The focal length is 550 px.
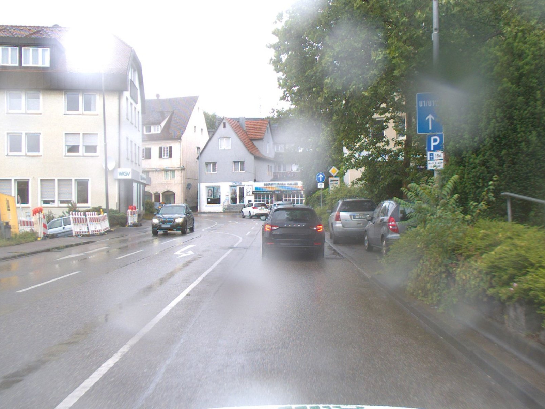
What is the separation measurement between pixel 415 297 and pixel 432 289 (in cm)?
32

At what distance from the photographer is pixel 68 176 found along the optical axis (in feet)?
126

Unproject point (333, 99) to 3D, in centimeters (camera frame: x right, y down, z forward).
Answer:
(205, -339, 1849)

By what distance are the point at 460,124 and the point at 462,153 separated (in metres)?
0.52

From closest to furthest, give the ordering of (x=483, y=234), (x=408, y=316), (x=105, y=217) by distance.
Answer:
(x=483, y=234) → (x=408, y=316) → (x=105, y=217)

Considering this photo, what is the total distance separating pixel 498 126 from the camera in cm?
909

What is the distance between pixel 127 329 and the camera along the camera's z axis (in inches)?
269

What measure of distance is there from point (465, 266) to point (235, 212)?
2400 inches

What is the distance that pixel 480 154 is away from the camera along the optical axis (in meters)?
9.60

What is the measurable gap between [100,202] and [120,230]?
5.01 meters

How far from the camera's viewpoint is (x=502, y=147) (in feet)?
29.9

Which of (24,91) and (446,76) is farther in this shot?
(24,91)

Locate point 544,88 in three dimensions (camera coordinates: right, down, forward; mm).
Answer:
(4574, -1854, 9066)

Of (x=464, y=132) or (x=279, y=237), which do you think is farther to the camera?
(x=279, y=237)

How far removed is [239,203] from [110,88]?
109 feet

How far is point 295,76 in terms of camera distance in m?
16.3

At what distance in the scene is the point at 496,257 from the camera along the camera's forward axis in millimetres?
5945

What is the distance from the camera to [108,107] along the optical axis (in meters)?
38.6

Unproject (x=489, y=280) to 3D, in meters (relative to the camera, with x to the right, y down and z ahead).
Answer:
(2.44, 0.81, 6.08)

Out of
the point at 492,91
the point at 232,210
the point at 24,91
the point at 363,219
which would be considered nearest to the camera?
the point at 492,91

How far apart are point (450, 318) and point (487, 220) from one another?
1851 millimetres

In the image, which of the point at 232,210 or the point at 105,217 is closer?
the point at 105,217

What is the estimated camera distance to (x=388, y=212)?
41.9 ft
